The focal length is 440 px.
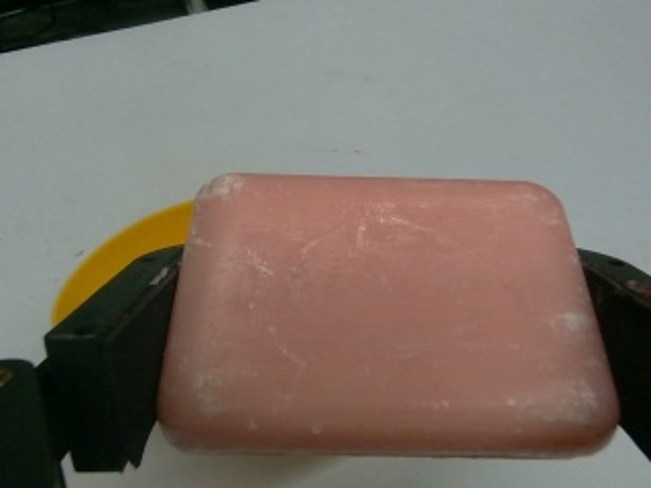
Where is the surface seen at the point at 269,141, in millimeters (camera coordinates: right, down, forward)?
(-33, -62, 266)

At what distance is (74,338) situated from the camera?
0.062 m

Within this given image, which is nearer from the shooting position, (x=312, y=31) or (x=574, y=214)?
(x=574, y=214)

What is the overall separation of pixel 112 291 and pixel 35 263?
0.593 feet

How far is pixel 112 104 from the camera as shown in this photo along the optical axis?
28.2cm

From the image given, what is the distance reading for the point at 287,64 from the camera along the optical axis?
0.305m

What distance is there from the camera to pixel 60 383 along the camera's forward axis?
0.209 feet

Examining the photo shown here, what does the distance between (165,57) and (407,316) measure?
0.301 meters

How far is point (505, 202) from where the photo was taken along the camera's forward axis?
0.085 metres

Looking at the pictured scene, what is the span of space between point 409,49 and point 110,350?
31.2 centimetres

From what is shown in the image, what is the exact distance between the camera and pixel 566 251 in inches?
3.20

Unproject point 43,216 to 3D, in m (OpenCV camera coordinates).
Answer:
(-0.150, -0.015, 0.235)

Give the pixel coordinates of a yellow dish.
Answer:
(116, 261)

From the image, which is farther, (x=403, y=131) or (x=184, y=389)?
(x=403, y=131)

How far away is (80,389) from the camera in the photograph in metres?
0.064

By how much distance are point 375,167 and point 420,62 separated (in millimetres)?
107

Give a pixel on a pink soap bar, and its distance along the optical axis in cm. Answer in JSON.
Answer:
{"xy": [387, 314], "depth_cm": 7.4}

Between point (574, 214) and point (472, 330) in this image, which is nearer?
point (472, 330)

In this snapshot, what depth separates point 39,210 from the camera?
9.36 inches
